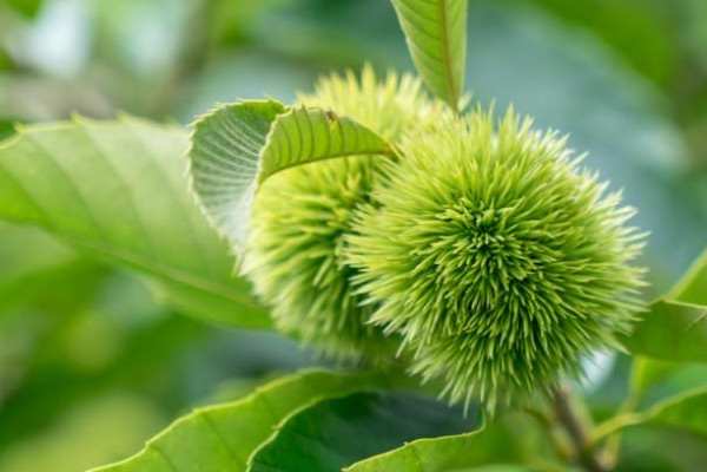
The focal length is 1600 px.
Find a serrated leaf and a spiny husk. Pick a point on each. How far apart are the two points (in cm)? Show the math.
Serrated leaf: at (263, 152), depth ≈ 31.2 cm
Spiny husk: at (495, 256), depth ≈ 33.6 cm
Offset across the image ≈ 5.2 cm
Depth offset = 33.6 - 31.2 = 2.4 cm
Straight-line distance = √(offset across the image² + depth offset²) = √(5.2² + 2.4²) = 5.7 cm
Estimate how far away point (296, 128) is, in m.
0.323
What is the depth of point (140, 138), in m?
0.413
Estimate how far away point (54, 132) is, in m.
0.394
